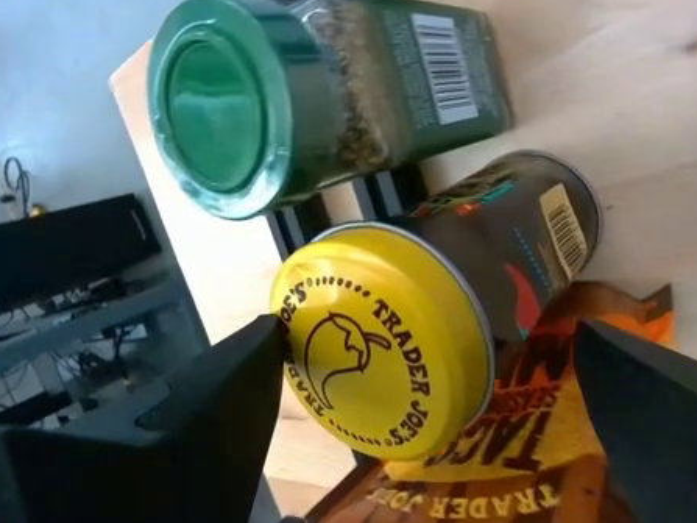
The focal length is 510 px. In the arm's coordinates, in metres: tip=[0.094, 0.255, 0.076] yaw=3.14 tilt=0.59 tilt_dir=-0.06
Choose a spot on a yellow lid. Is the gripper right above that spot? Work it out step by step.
Yellow lid: at (385, 342)
Where the gripper would land: (420, 341)
Gap right in the image ≈ 0.004 m
Gap up in the image ≈ 0.010 m
Image right, in the arm's axes = (cos(yaw), sin(yaw)) = (cos(3.14), sin(3.14)) = (-1.000, 0.002)
Image up, in the arm's axes = (-sin(yaw), cos(yaw)) = (-0.002, -1.000)
Move = gap right × image right + gap up × image up = 0.004 × (-1.000, 0.002) + 0.010 × (-0.002, -1.000) = (-0.004, -0.010) m
Goal = tip + move = (0.094, 0.255) + (-0.004, -0.010) = (0.090, 0.245) m
Distance to move = √((-0.004)² + (-0.010)²) = 0.011 m
Lined up (within 0.02 m)? 0.011 < 0.02, so yes
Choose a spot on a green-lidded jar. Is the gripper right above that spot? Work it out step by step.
Green-lidded jar: at (292, 100)
Where the gripper would land: (420, 341)
Gap right in the image ≈ -0.018 m
Gap up in the image ≈ 0.051 m
Image right, in the arm's axes = (cos(yaw), sin(yaw)) = (cos(3.14), sin(3.14)) = (-1.000, 0.002)
Image up, in the arm's axes = (-sin(yaw), cos(yaw)) = (-0.002, -1.000)
Move = gap right × image right + gap up × image up = -0.018 × (-1.000, 0.002) + 0.051 × (-0.002, -1.000) = (0.018, -0.051) m
Goal = tip + move = (0.094, 0.255) + (0.018, -0.051) = (0.112, 0.204) m
Distance to move = √(0.018² + (-0.051)²) = 0.054 m
Lined up (within 0.02 m)? 0.054 ≥ 0.02, so no
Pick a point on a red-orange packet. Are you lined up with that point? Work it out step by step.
Red-orange packet: at (541, 420)
Where the gripper would land: (420, 341)
Gap right in the image ≈ 0.023 m
Gap up in the image ≈ -0.024 m
Image right, in the arm's axes = (cos(yaw), sin(yaw)) = (cos(3.14), sin(3.14)) = (-1.000, 0.002)
Image up, in the arm's axes = (-sin(yaw), cos(yaw)) = (-0.002, -1.000)
Move = gap right × image right + gap up × image up = 0.023 × (-1.000, 0.002) + (-0.024) × (-0.002, -1.000) = (-0.023, 0.024) m
Goal = tip + move = (0.094, 0.255) + (-0.023, 0.024) = (0.071, 0.279) m
Distance to move = √((-0.023)² + 0.024²) = 0.033 m
Lined up (within 0.02 m)? 0.033 ≥ 0.02, so no
